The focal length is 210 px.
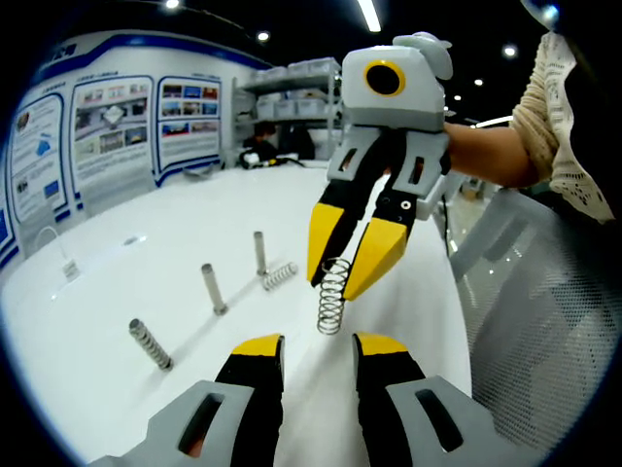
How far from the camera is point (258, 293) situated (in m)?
0.227

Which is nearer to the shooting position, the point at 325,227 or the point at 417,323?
the point at 325,227

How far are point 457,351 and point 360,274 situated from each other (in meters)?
0.155

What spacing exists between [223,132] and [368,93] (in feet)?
9.366

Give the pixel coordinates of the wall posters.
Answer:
[108, 127]

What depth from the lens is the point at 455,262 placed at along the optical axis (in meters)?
0.283

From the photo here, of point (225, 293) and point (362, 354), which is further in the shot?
point (225, 293)

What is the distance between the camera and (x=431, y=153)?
112 millimetres

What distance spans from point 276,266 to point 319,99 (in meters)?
2.593

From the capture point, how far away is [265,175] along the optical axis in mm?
971

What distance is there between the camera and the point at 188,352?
0.467 feet

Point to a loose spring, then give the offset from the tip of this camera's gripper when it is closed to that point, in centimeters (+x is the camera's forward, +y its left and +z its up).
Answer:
[279,275], offset (13.2, 4.5, 1.3)

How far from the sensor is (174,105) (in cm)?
150.5

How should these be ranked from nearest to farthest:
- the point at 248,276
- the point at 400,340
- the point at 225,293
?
the point at 400,340 → the point at 225,293 → the point at 248,276

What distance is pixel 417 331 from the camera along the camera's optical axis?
175 mm

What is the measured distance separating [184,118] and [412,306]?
259.9 centimetres

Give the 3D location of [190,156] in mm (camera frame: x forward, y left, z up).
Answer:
(1965, 1445, 964)

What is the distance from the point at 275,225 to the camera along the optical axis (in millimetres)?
406

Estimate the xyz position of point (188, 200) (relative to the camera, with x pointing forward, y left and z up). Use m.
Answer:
(0.579, 0.410, 0.123)

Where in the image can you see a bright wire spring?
(330, 306)
